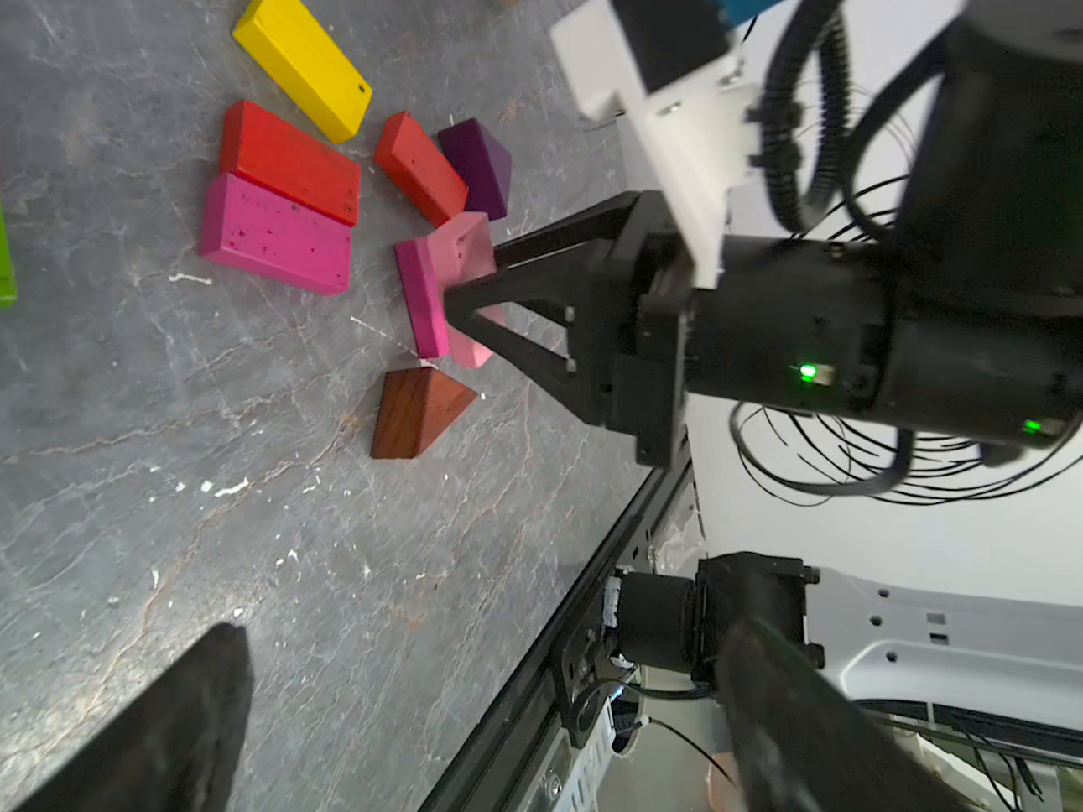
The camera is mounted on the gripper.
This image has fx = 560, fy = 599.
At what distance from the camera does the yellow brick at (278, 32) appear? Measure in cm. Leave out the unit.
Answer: 23.4
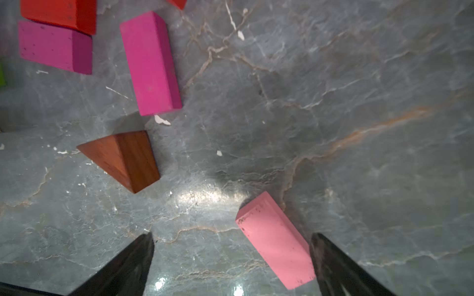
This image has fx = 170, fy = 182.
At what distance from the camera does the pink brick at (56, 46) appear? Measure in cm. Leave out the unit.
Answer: 13.1
